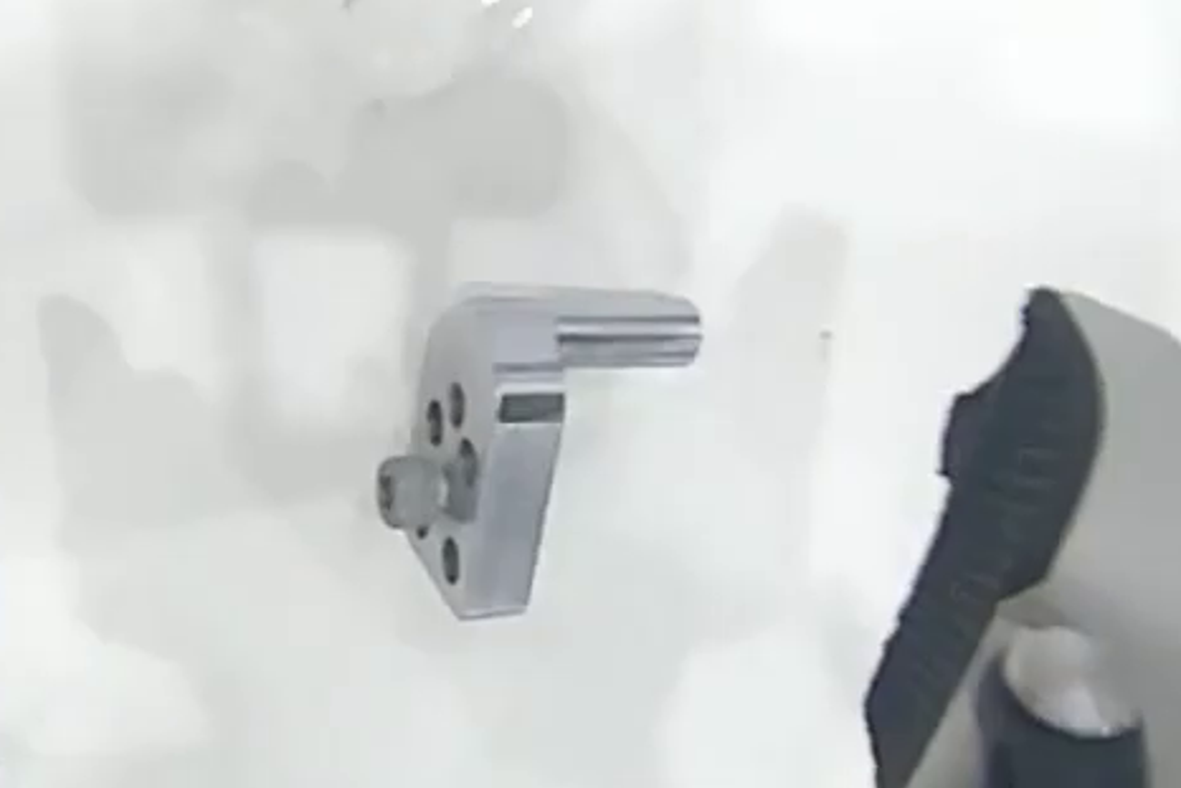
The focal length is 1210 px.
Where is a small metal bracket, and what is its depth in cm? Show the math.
Position in the image: (470, 482)
Endpoints: (418, 554), (597, 292)
Span in the image = √((597 − 418)² + (554 − 292)²) = 317 px
Real span ≈ 4.4 cm
Depth = focal length × real span / span in the image = 1210 × 4.4 / 317 = 16.8 cm
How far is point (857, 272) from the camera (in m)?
0.17
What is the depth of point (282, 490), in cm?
18.0
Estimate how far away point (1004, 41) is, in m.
0.16
